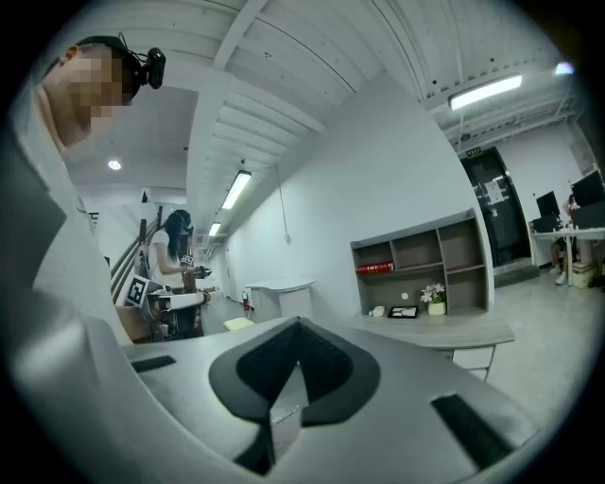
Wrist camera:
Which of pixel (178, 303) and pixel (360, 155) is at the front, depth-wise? Pixel (178, 303)
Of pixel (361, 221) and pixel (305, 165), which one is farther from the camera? Pixel (305, 165)
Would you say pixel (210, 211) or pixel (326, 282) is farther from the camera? Pixel (210, 211)
